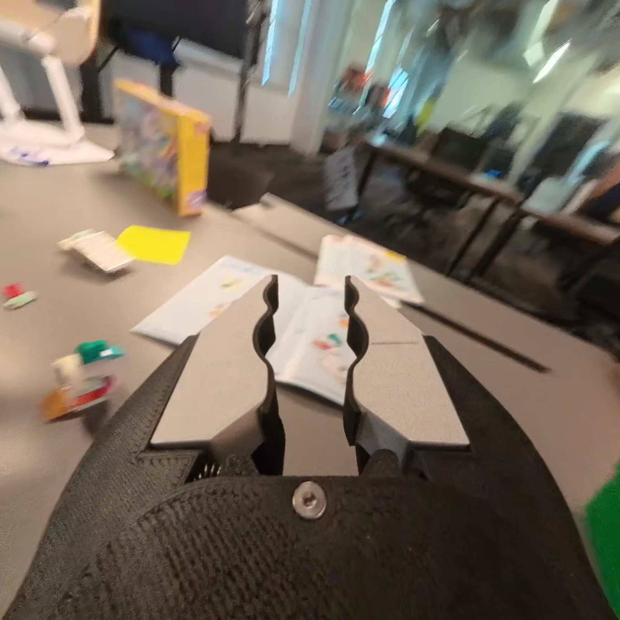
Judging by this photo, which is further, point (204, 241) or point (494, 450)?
point (204, 241)

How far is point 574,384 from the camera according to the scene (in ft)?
1.238

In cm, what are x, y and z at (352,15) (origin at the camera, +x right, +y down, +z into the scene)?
(62.9, -443.1, 415.1)

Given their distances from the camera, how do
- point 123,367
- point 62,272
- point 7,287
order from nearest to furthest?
1. point 123,367
2. point 7,287
3. point 62,272

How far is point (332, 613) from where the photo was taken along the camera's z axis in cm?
4.0

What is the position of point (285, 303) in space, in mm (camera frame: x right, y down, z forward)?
(-31, -9, 346)

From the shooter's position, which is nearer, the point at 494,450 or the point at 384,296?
the point at 494,450

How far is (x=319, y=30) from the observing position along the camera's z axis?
418.6cm

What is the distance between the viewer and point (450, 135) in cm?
263.2

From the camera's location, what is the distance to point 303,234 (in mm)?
533

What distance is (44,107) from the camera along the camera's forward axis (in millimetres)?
2148

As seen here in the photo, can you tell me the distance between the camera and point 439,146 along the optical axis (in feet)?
8.802

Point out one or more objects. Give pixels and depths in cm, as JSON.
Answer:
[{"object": "open instruction booklet", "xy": [203, 295], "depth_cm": 31.9}, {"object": "small lego build", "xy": [80, 378], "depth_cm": 18.2}]

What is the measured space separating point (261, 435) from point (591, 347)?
0.635 metres

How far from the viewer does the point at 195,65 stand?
10.128 ft

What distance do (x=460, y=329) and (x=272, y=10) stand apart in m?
5.050

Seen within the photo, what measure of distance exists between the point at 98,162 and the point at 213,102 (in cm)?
379.3

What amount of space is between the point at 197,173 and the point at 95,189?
169mm
